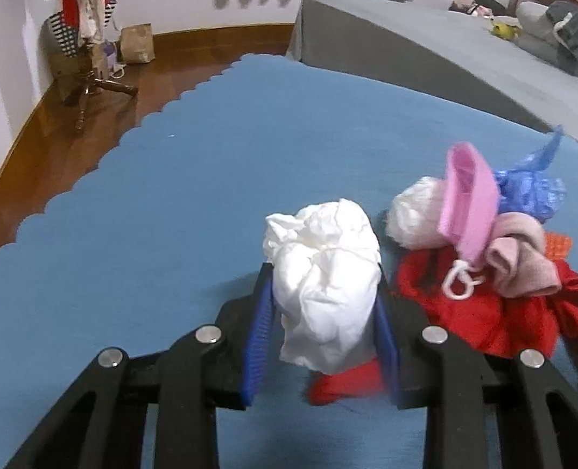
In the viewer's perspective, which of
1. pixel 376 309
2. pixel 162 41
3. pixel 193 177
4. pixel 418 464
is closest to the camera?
pixel 376 309

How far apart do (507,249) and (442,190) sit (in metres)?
0.071

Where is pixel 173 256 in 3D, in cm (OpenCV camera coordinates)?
(-7.9, 1.6, 21.6)

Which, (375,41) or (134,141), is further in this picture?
(375,41)

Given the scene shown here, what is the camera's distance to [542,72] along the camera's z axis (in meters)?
0.918

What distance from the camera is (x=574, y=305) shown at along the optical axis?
153 millimetres

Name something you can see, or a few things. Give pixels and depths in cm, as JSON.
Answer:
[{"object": "pale pink cloth", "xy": [524, 261], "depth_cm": 14.2}, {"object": "red cloth", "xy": [497, 309], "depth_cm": 16.0}, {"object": "crumpled white paper wad", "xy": [328, 282], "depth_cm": 10.6}, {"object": "blue plastic bag", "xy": [529, 185], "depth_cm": 19.1}, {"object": "pink pouch", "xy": [470, 196], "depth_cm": 16.9}, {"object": "blue tablecloth", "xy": [158, 185], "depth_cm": 26.3}]

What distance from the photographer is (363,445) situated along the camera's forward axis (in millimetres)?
137

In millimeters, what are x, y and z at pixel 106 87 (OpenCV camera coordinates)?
(-943, -697, 1368)

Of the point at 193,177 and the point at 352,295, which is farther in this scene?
the point at 193,177

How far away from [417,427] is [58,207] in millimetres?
307

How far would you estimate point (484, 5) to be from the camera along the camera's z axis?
214.5cm

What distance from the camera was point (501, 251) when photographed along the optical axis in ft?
0.480

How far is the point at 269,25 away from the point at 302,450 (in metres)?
2.493

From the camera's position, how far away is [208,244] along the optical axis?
0.734 ft

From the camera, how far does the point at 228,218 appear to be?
242 millimetres

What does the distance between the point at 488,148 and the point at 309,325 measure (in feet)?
1.147

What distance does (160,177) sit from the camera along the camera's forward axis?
0.272 metres
